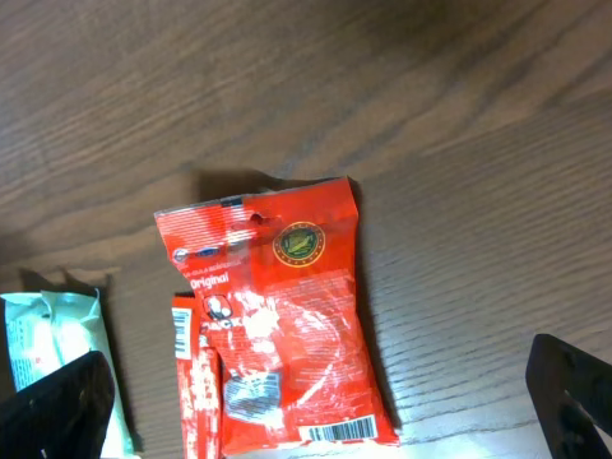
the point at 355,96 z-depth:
24.1 centimeters
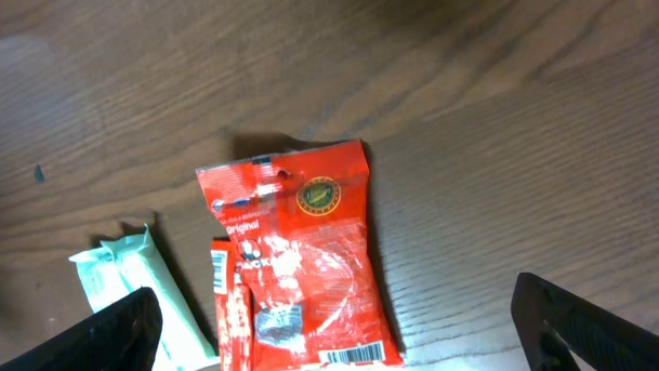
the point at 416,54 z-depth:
23.2 centimeters
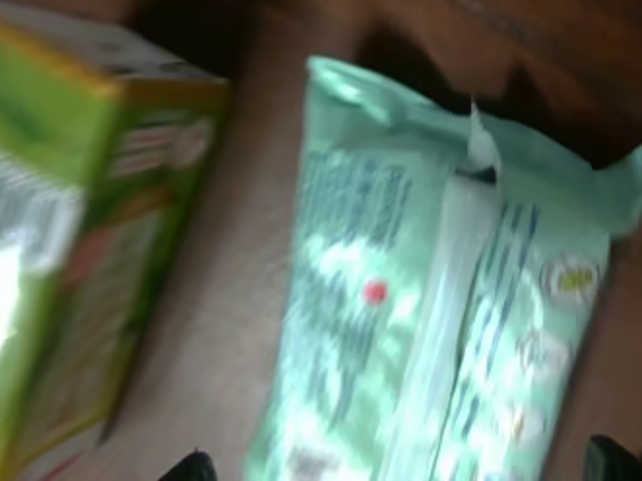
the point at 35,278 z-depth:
13.4 centimeters
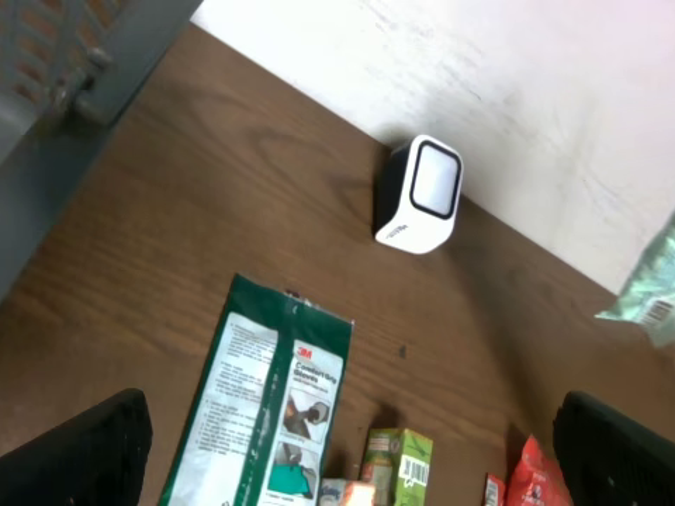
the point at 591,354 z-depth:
76.9 centimeters
